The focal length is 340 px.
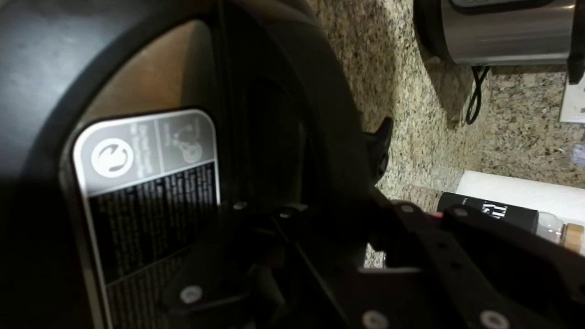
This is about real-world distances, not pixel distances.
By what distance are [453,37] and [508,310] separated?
0.452m

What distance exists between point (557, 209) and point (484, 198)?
0.119 metres

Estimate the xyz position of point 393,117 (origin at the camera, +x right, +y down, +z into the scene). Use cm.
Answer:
(13.7, -6.7, 46.4)

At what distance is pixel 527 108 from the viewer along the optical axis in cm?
80.5

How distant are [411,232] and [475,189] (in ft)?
2.280

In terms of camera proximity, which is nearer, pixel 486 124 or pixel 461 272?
pixel 461 272

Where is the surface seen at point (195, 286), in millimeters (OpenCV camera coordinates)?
(-26, 32, 88)

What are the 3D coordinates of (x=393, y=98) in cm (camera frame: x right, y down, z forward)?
(13.3, -9.1, 45.2)

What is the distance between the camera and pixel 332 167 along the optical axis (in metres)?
0.126

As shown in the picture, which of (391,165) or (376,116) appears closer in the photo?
(376,116)

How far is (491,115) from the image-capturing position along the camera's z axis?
85.4 centimetres

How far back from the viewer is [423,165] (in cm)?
58.0

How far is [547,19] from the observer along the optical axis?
369 millimetres

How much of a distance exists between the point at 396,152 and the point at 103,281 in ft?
1.393

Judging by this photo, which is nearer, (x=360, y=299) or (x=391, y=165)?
(x=360, y=299)

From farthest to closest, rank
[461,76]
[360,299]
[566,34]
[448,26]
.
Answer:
[461,76] → [448,26] → [566,34] → [360,299]

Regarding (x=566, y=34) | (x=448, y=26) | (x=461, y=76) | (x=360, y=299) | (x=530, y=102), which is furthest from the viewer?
(x=530, y=102)

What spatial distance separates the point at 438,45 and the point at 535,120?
49.8 cm

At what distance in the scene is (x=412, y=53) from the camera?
0.478 metres

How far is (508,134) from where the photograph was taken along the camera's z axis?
838 millimetres

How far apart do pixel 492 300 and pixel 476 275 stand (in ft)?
0.038

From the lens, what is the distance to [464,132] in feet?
2.413

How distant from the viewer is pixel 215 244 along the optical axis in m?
0.106
